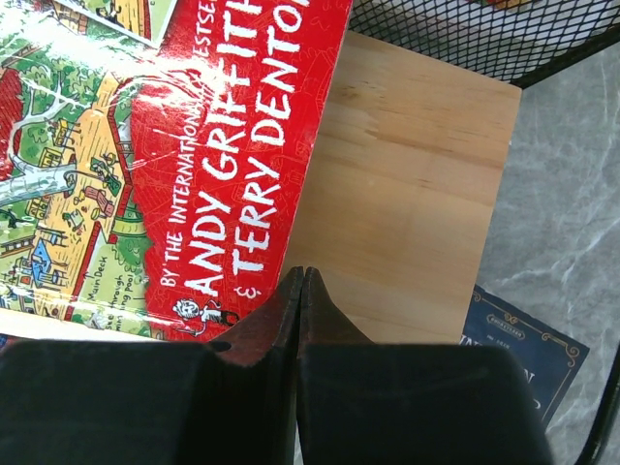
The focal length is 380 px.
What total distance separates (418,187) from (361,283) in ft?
0.156

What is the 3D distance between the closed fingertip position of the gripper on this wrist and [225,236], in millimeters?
44

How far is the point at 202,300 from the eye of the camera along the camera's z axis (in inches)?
4.62

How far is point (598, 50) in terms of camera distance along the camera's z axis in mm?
132

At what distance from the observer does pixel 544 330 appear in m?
0.335

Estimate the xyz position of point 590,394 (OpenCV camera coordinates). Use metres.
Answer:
(0.271, 0.163, 0.373)

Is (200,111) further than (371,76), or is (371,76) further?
(371,76)

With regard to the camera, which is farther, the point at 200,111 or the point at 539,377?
the point at 539,377

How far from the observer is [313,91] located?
0.368ft

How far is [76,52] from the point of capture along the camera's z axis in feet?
0.344

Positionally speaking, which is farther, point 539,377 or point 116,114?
point 539,377

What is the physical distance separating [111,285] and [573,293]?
1.312ft

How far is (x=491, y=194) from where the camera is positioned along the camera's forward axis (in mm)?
166

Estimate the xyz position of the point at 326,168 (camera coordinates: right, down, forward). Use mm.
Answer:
(4, -26, 157)

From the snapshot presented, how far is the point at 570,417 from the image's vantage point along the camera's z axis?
14.62 inches

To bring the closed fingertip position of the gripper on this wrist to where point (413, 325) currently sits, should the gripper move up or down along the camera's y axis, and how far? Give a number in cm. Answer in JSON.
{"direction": "down", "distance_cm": 2.3}

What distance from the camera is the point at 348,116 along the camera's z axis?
157 mm

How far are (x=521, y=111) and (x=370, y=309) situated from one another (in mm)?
289

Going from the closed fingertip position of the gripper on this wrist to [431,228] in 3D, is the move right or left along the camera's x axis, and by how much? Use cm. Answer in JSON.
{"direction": "right", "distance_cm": 5.4}

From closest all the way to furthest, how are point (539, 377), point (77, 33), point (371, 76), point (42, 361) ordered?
point (42, 361) → point (77, 33) → point (371, 76) → point (539, 377)

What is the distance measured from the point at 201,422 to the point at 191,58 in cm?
10.2

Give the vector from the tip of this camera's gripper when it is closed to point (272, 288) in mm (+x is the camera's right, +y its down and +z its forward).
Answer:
(-9, 0, -30)

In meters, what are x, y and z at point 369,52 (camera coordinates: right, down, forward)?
(0.022, -0.074, 0.157)

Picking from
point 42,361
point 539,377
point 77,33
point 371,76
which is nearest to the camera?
point 42,361

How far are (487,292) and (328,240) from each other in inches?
9.91

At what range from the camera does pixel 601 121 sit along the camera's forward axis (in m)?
0.360

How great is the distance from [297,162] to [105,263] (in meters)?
0.065
